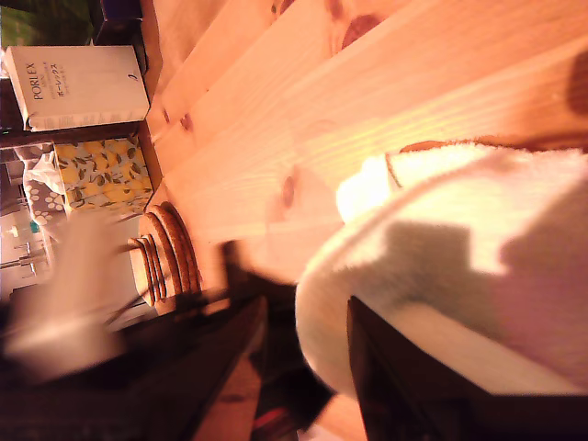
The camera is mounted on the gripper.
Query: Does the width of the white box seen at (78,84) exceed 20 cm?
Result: No
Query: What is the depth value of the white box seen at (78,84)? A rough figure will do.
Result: 57 cm
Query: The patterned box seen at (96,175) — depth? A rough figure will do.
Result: 66 cm
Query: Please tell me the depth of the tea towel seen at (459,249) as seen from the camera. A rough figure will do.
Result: 20 cm
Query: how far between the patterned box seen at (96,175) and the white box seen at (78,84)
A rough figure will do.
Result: 15 cm
